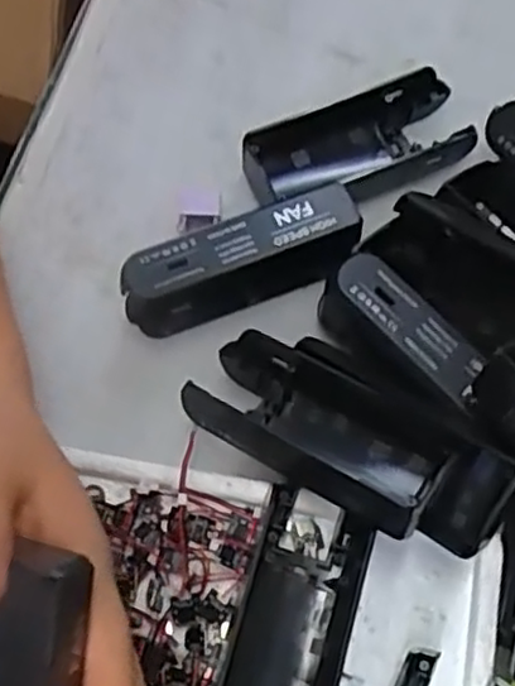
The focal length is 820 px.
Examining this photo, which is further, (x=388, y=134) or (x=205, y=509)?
(x=388, y=134)

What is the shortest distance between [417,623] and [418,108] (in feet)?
0.832

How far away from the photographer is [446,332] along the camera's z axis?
13.65 inches

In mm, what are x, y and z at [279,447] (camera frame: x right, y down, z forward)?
(9, 41, 320)

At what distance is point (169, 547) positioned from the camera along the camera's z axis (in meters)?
0.331

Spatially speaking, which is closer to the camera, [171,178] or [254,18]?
[171,178]

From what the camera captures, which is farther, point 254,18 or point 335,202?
point 254,18

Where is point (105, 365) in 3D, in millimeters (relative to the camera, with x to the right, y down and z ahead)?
(-72, 11, 383)

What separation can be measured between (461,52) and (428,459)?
9.54 inches

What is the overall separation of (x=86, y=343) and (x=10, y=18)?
29.3 centimetres

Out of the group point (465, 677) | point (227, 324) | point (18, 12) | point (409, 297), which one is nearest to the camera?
point (465, 677)

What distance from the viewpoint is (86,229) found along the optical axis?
0.401 m

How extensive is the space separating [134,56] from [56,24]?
140 mm

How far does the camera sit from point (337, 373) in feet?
1.113

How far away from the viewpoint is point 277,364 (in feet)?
1.162

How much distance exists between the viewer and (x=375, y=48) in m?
0.457

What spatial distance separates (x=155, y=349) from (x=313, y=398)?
0.264ft

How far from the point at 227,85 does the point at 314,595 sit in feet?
0.877

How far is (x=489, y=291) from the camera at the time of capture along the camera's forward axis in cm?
35.3

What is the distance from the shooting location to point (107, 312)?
0.393m

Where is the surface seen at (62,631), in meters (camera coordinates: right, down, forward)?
(-0.055, 0.081, 0.222)

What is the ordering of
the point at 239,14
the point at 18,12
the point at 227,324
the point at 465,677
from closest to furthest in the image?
1. the point at 465,677
2. the point at 227,324
3. the point at 239,14
4. the point at 18,12

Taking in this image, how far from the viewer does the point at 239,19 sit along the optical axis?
460mm
